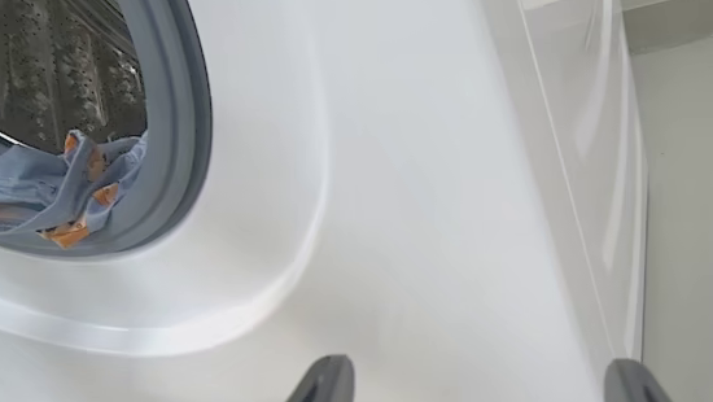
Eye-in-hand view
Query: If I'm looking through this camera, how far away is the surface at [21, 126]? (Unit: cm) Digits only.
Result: 55.6
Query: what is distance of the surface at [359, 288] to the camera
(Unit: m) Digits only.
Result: 0.358
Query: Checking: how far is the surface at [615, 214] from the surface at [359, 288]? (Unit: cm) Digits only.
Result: 22.1
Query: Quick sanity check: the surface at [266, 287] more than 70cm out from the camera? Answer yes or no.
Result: No.
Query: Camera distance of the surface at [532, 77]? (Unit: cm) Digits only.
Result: 28.0
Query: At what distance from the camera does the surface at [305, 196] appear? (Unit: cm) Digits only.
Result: 34.3
